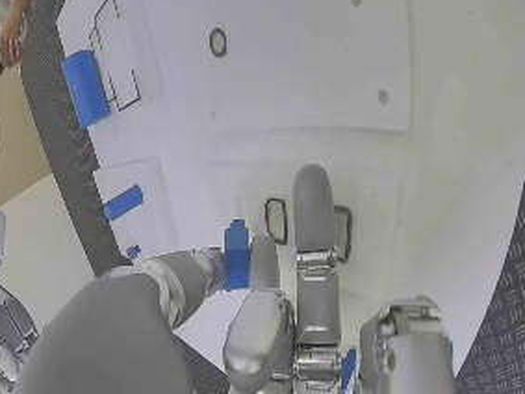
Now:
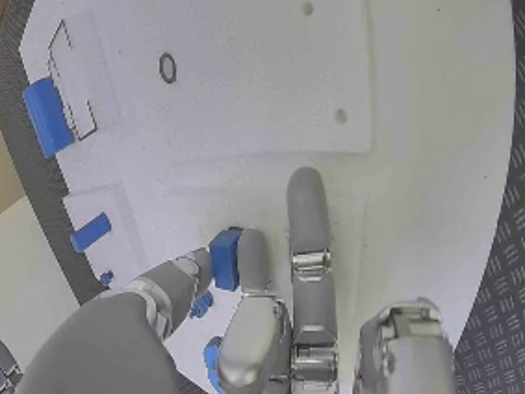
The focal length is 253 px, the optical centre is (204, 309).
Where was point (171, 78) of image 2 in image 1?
[221, 53]
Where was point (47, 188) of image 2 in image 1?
[76, 163]
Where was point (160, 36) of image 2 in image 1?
[212, 12]
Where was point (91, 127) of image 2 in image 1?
[134, 96]
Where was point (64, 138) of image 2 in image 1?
[100, 110]
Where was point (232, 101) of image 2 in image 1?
[280, 77]
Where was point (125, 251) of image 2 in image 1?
[155, 224]
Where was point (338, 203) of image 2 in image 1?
[376, 180]
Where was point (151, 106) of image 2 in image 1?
[196, 79]
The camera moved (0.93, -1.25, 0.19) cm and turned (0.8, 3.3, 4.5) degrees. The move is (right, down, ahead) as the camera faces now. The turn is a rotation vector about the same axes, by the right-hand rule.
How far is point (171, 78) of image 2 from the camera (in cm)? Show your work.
In image 1: (221, 53)
Lens distortion: too large to triangulate
Depth: about 9.9 cm
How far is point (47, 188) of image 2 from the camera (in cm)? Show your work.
In image 1: (76, 163)
Lens distortion: too large to triangulate
Depth: about 33.3 cm
